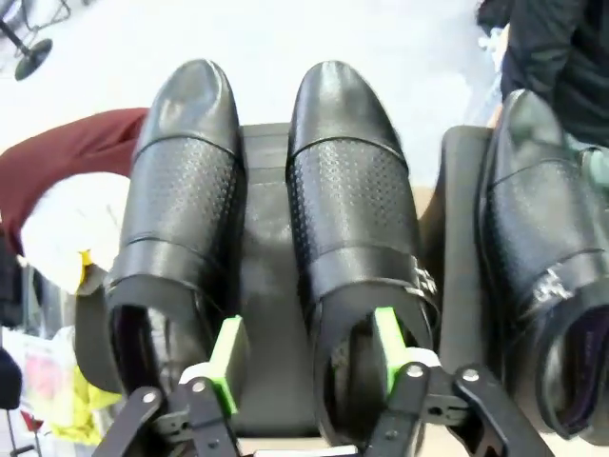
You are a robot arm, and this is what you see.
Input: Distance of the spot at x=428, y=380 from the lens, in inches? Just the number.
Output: 3.6
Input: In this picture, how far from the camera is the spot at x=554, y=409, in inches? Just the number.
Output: 6.7
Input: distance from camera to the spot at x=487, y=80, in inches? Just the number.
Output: 53.5
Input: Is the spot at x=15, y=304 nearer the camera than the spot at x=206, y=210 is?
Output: no
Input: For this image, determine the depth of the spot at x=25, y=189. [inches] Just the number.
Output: 22.0
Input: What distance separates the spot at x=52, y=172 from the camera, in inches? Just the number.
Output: 21.9
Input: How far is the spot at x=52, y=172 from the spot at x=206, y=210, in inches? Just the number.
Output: 23.2
